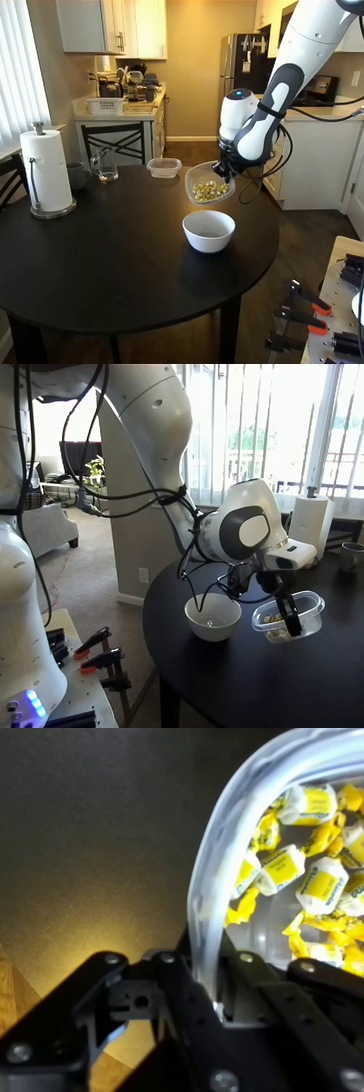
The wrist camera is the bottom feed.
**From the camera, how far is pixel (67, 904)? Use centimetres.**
The camera is 33.8 cm from pixel (67, 904).

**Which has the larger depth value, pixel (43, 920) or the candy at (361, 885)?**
Pixel (43, 920) is deeper.

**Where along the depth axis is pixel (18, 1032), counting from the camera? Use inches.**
The camera is 3.5 in from pixel (18, 1032).

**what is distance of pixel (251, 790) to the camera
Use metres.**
Maybe 0.146 m.

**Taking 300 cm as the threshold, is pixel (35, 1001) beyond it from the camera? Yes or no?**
No.

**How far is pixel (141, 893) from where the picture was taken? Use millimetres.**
About 326 mm.

